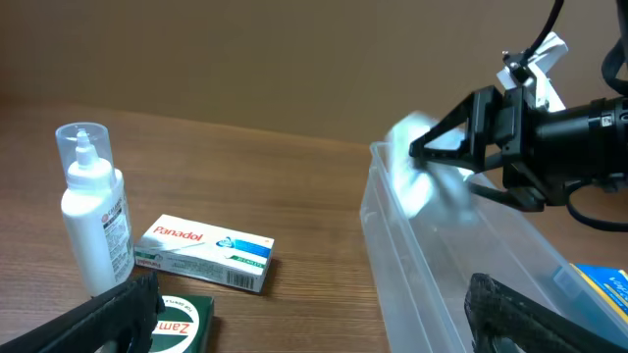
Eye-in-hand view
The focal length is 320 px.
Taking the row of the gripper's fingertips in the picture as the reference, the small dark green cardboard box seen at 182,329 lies below it.
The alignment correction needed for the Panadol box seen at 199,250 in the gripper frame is 104mm to the left and 114mm down.
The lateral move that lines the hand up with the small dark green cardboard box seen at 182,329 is 93mm to the left.
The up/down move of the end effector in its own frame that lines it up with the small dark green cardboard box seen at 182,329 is 123mm down.
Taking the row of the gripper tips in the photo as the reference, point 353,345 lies below it.
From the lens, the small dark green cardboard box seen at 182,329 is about 223mm away.
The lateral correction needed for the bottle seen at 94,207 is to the left.
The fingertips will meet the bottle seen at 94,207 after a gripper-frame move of 154mm to the left, 44mm down and 118mm forward.
